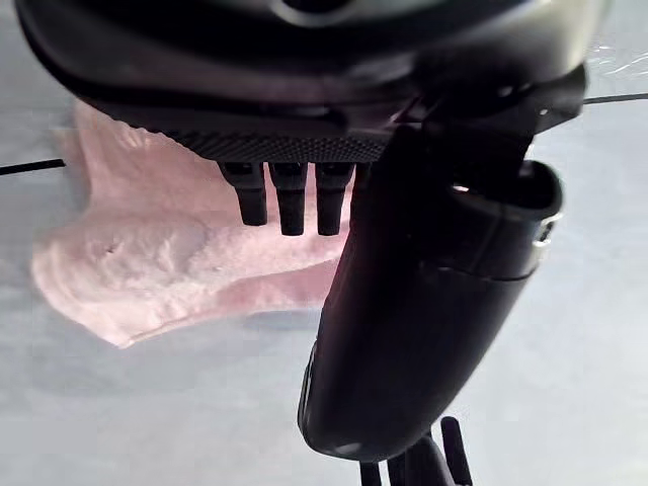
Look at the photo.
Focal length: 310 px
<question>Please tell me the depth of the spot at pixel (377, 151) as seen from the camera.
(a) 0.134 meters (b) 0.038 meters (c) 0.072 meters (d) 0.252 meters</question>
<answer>c</answer>
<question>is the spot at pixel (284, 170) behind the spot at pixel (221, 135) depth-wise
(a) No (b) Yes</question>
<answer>b</answer>
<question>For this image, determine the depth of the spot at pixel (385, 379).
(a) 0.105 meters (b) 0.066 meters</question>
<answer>b</answer>
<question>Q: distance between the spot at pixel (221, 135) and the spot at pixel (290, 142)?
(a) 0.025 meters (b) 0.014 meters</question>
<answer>b</answer>
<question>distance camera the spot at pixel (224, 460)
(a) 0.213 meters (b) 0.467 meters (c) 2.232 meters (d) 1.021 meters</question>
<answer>b</answer>
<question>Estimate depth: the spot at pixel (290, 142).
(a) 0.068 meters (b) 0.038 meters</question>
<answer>a</answer>
